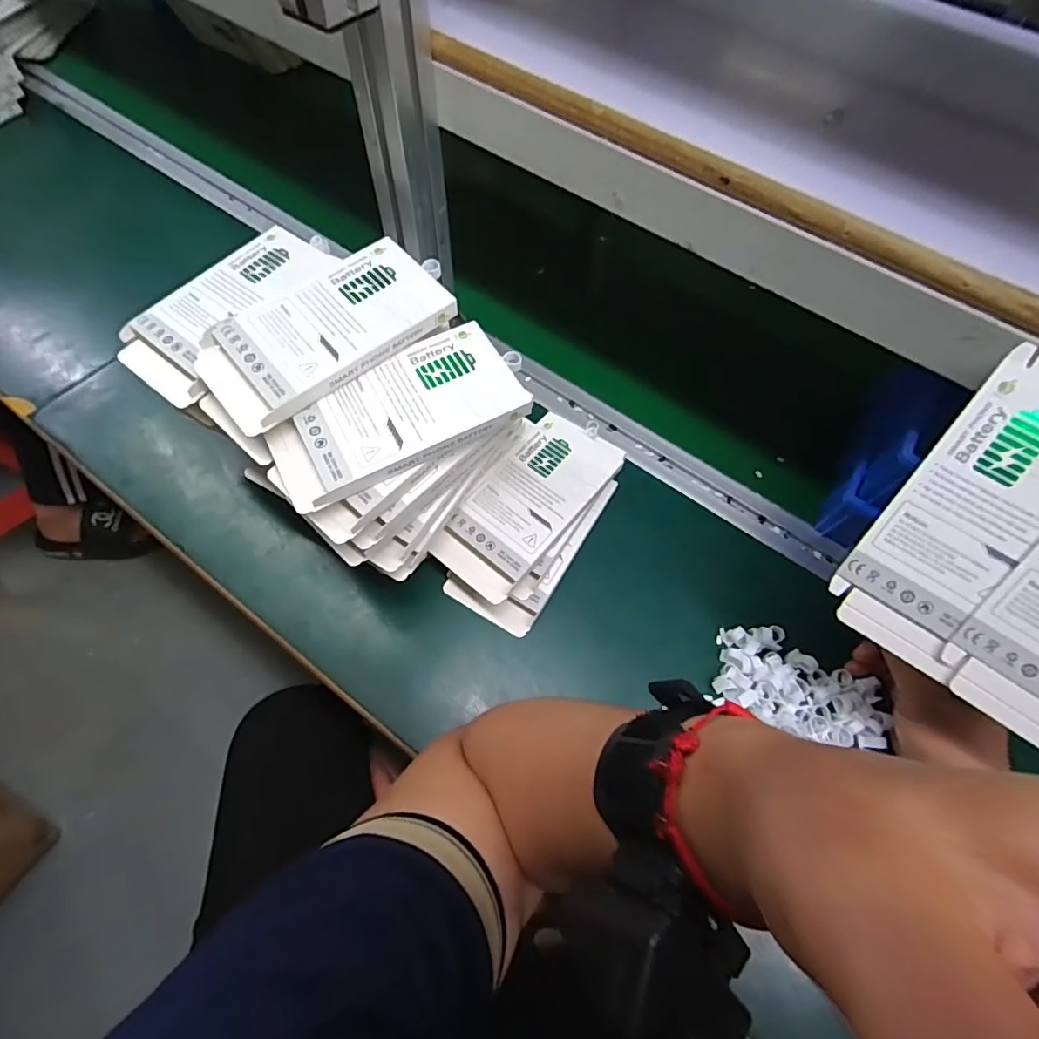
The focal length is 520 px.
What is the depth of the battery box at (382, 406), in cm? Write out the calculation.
Opposite edges: (281, 472), (509, 367)
Actual size ≈ 15.5 cm
Apparent size = sqrt((509 - 281)^2 + (472 - 367)^2) = 251 px
Depth = focal length * actual size / apparent size = 520 * 15.5 / 251 = 32.1 cm
